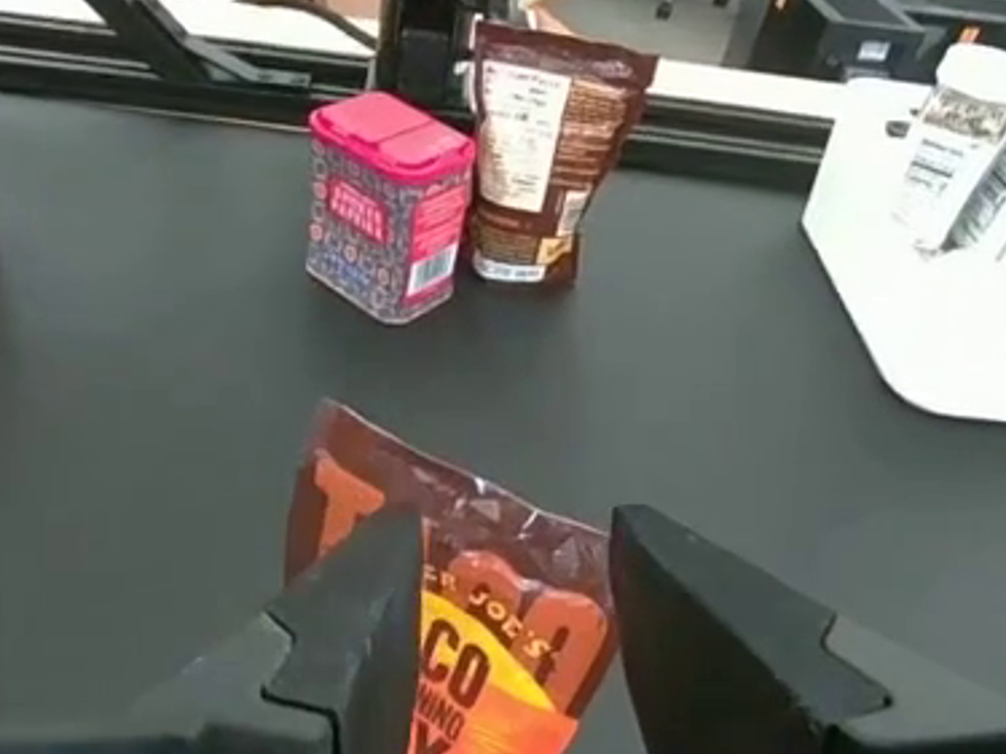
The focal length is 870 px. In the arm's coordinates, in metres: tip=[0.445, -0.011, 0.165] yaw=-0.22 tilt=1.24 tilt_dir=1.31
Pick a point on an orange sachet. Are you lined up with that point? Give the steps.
Orange sachet: pixel (460, 618)
Spot straight below the gripper: below the picture
Gap right in the picture ≈ 0.003 m
Gap up in the picture ≈ 0.043 m
Picture right, in the arm's axes = (cos(yaw), sin(yaw)) = (cos(-0.22), sin(-0.22)) = (0.976, -0.218)
Picture up, in the arm's axes = (-sin(yaw), cos(yaw)) = (0.218, 0.976)
Move = gap right · picture right + gap up · picture up = 0.003 · (0.976, -0.218) + 0.043 · (0.218, 0.976) = (0.012, 0.041) m
New position = tip + move = (0.445, -0.011) + (0.012, 0.041) = (0.457, 0.030) m
Length of the move = √(0.012² + 0.041²) = 0.043 m
Lined up (within 0.02 m)? 0.043 ≥ 0.02, so no
